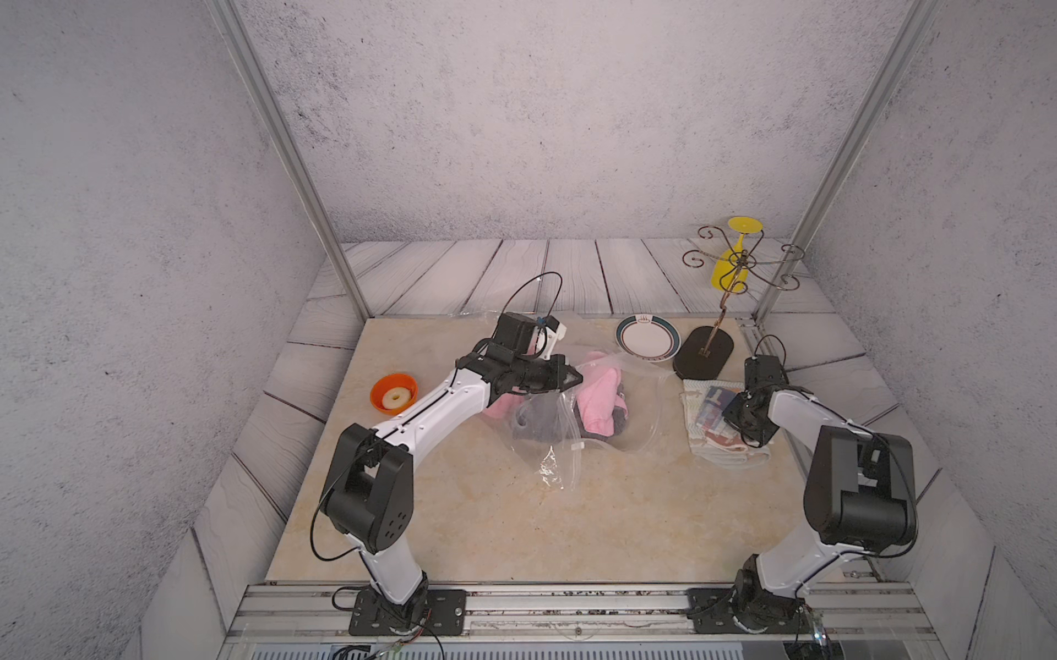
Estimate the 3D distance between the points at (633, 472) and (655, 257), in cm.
57.1
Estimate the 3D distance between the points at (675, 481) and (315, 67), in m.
1.104
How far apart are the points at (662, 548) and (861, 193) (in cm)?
84.8
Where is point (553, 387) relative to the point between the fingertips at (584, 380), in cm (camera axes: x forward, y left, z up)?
-8.6, 6.4, -0.5
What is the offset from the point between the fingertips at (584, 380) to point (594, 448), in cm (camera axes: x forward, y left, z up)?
2.4, -2.4, -14.1
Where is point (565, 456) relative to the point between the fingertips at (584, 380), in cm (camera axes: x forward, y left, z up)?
-1.4, 3.8, -14.7
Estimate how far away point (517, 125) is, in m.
0.872
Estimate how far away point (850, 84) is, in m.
0.814
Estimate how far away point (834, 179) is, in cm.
92.3
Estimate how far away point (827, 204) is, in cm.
96.5
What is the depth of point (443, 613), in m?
0.742
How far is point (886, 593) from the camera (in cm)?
77.5
